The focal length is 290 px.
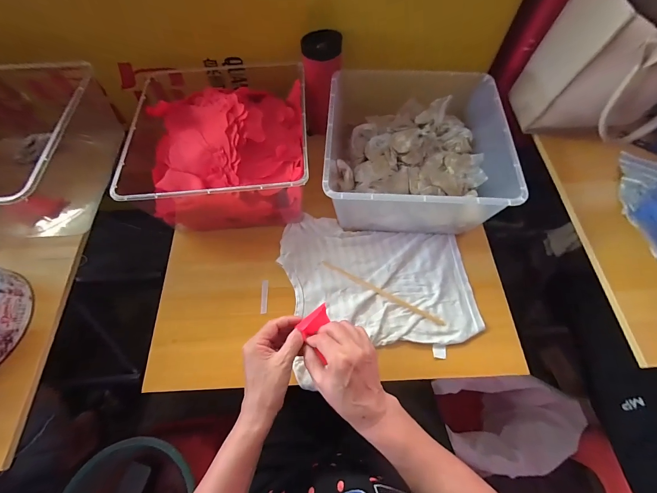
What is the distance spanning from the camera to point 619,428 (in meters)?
0.522

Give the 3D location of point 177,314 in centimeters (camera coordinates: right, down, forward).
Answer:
(-27.5, 12.4, 53.5)

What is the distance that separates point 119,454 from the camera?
545 millimetres

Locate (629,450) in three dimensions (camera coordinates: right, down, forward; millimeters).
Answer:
(520, 352, 508)

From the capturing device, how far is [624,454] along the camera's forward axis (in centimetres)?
50.9

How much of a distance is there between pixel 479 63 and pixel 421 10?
0.191 m

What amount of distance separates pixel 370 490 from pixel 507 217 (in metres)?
1.101

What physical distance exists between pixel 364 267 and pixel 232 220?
26.4 cm

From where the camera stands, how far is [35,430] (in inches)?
19.08

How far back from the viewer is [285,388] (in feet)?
1.183

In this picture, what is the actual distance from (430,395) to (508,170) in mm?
401

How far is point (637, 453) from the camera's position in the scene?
0.501m

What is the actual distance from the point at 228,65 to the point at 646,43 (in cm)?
69.1

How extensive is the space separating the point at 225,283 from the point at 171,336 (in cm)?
14.6

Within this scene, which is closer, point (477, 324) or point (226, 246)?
point (477, 324)

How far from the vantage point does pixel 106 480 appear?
0.528 meters

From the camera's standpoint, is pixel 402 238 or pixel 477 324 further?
pixel 402 238

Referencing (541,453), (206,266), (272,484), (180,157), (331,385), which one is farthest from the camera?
(541,453)

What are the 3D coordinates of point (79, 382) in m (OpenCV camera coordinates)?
(-0.665, 0.363, 0.785)

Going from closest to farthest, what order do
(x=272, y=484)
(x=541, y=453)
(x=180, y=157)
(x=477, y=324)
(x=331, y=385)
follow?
1. (x=331, y=385)
2. (x=272, y=484)
3. (x=477, y=324)
4. (x=180, y=157)
5. (x=541, y=453)

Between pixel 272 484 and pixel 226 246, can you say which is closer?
pixel 272 484

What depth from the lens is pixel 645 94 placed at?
48.8 centimetres

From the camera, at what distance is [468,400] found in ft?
2.534
